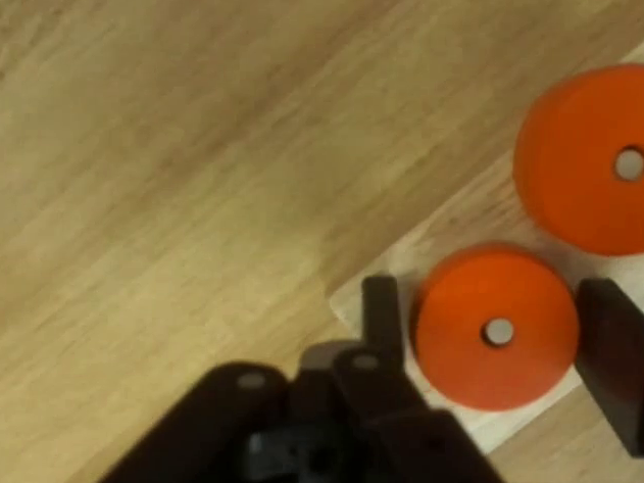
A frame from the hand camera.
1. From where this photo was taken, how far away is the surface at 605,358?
148 millimeters
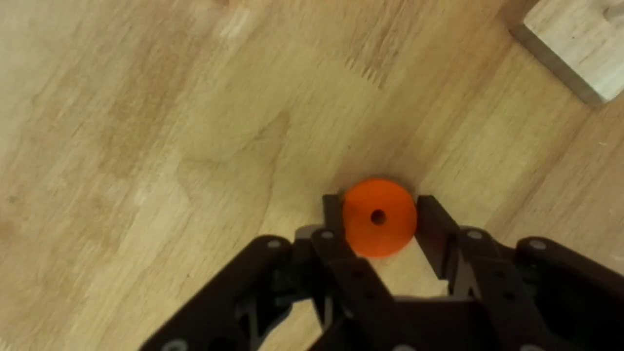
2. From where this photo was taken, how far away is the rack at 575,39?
156 millimeters
